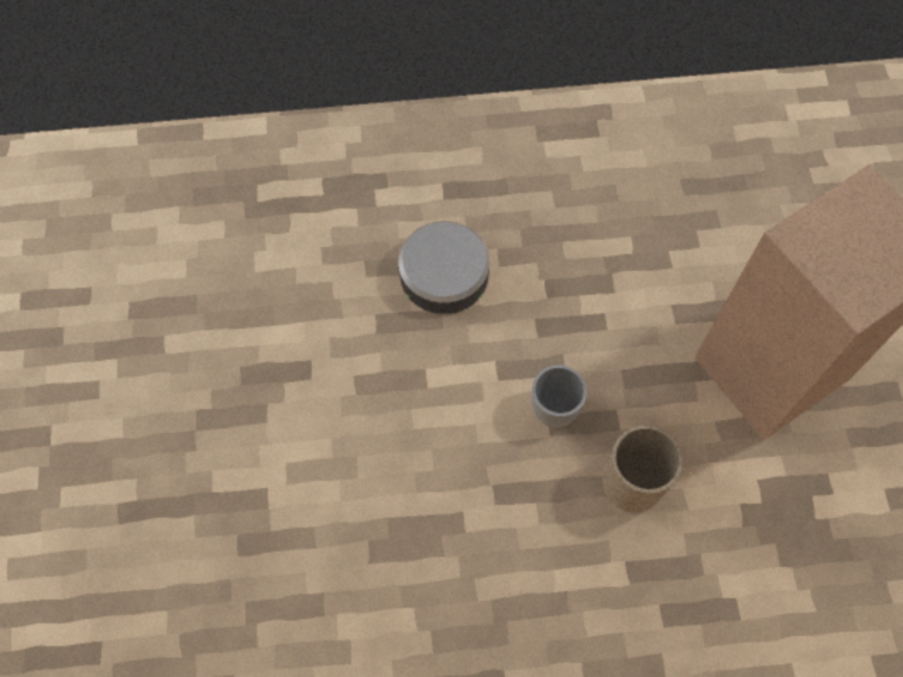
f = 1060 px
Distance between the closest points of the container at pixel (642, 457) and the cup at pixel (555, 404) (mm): 43
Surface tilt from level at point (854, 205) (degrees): 0
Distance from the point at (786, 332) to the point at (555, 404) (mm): 228
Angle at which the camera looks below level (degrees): 67
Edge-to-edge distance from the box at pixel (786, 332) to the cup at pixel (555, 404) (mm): 117
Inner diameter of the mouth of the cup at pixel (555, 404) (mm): 42
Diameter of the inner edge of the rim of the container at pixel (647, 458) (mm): 52
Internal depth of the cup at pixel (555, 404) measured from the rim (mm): 46
